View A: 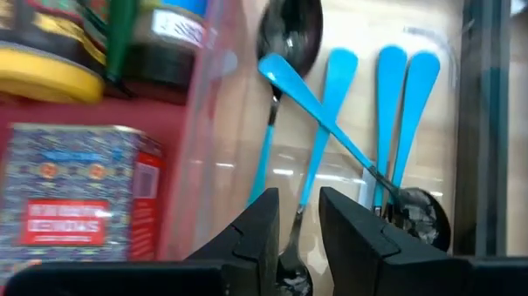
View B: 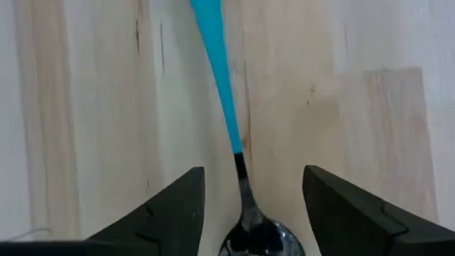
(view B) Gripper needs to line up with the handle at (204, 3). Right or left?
left

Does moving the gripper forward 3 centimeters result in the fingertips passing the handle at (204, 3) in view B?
no

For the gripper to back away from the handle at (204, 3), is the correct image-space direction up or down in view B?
down

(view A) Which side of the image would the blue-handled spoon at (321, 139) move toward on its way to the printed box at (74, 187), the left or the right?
left

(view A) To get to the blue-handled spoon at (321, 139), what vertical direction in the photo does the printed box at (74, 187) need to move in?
up

